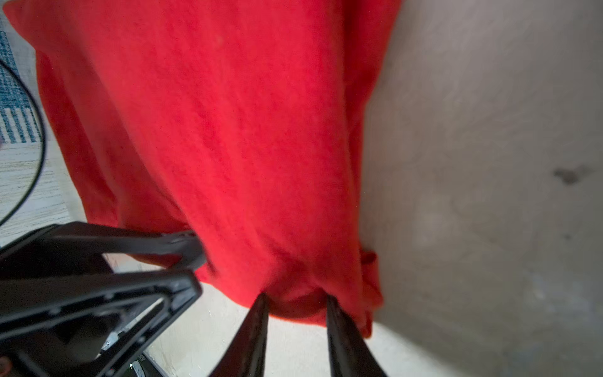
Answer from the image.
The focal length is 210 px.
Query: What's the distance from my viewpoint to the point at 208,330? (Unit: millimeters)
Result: It's 192 mm away.
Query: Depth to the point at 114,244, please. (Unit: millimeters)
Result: The depth is 113 mm.
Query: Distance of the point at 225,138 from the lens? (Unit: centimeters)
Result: It's about 7.9 cm away.
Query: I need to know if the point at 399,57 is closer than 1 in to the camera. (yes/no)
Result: no
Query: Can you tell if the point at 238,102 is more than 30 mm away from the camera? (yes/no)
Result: yes
